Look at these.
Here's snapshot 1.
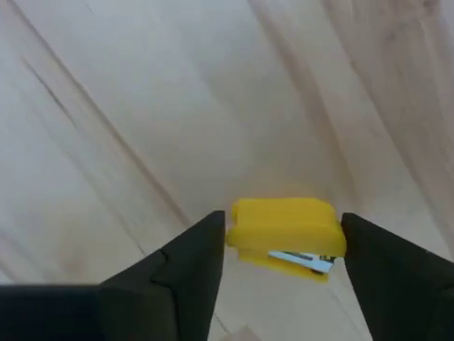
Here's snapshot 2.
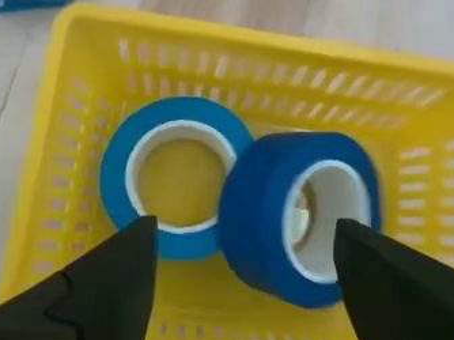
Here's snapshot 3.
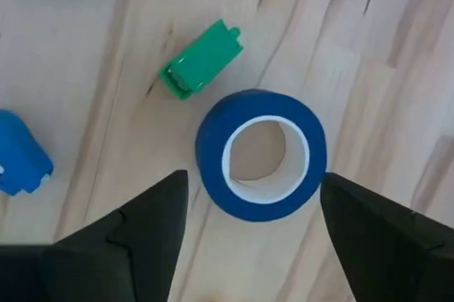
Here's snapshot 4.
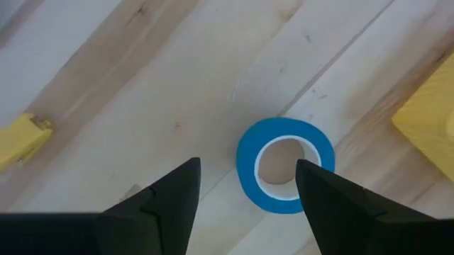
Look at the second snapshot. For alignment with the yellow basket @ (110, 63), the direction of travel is left.
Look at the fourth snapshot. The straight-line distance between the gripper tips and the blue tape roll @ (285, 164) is 6.4 cm.
